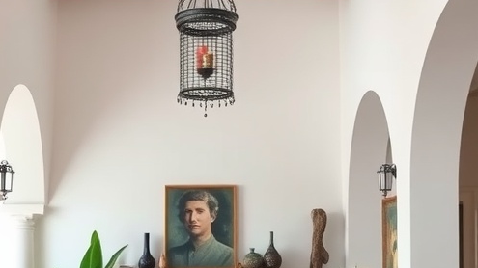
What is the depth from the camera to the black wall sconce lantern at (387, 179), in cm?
785.9
